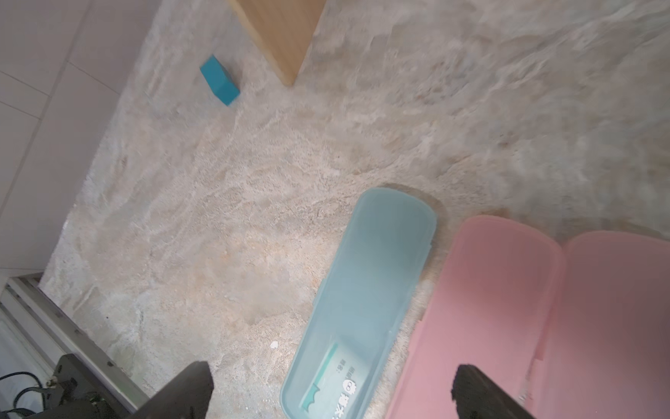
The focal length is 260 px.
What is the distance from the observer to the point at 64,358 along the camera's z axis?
33.4 centimetres

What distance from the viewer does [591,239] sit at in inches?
7.52

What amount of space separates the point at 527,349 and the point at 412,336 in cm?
8.3

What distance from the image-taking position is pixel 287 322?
0.261m

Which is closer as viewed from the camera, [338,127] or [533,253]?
[533,253]

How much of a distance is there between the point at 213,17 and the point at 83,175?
1.218ft

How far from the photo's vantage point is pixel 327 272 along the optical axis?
258mm

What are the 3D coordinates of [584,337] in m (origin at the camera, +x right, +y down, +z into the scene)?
(0.174, 0.083, 0.176)

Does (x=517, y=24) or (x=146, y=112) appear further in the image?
(x=146, y=112)

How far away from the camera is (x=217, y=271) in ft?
0.987

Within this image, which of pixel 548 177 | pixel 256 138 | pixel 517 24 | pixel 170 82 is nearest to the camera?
pixel 548 177

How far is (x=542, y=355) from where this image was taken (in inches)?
7.21

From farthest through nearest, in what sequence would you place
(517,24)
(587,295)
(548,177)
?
(517,24) → (548,177) → (587,295)

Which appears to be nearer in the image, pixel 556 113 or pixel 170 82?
pixel 556 113

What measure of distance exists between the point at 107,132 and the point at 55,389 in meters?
0.358

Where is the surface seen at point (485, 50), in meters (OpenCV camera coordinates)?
(0.143, -0.140, 0.258)

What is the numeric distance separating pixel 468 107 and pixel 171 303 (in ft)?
1.285

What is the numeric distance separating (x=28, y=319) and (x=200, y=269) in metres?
0.344

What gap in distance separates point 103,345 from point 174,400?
400 mm

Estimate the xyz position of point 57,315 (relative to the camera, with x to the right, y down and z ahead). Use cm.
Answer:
(-42.4, 15.0, 37.3)

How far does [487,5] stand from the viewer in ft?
0.877

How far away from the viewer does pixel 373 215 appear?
0.826 ft

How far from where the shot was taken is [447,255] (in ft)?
0.722
